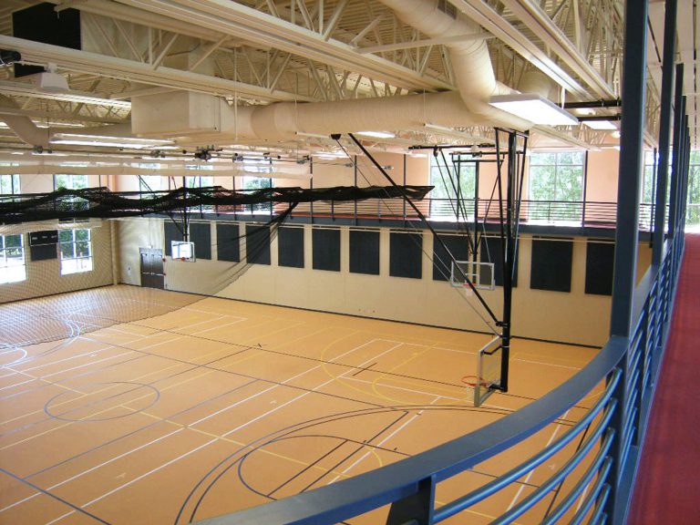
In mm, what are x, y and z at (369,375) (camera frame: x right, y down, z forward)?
(533, 3089, 15320)

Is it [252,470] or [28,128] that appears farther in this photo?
[28,128]

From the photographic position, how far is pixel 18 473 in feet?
33.6

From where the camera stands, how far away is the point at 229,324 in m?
21.6

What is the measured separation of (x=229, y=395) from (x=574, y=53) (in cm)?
1100

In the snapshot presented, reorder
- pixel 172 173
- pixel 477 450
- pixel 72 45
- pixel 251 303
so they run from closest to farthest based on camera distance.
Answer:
pixel 477 450, pixel 72 45, pixel 172 173, pixel 251 303

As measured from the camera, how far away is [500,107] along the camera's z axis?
274 inches

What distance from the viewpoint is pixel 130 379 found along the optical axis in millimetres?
15195

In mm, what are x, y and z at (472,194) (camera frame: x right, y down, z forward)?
(5656, -3133, 25969)

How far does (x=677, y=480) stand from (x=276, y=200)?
42.7 feet

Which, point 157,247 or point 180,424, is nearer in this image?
point 180,424

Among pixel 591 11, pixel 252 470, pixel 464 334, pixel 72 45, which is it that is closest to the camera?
pixel 72 45

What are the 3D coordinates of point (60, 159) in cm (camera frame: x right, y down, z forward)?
(-672, -238, 1308)

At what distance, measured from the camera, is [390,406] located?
1314cm

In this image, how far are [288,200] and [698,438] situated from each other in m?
12.4

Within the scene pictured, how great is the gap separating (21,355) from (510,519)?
19.7m

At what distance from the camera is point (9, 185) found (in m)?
25.4

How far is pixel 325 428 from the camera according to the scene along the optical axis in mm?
11836

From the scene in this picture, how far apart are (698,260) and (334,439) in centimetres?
808

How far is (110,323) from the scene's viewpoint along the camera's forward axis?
2128 centimetres

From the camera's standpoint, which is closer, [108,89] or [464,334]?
[108,89]

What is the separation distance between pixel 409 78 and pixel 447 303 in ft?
41.3

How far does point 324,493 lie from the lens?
1.01 meters
